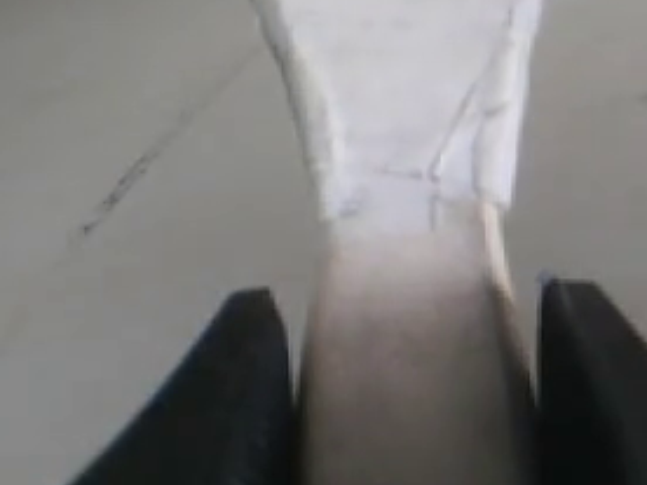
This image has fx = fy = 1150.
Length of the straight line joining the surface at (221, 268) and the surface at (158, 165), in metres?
0.026 metres
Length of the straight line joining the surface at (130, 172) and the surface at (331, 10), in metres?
0.149 metres
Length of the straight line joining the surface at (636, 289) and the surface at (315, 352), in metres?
0.149 metres
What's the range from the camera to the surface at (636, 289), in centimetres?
23.6 centimetres
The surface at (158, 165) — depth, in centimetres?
24.5 centimetres
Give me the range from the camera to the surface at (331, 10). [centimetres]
10.4 centimetres
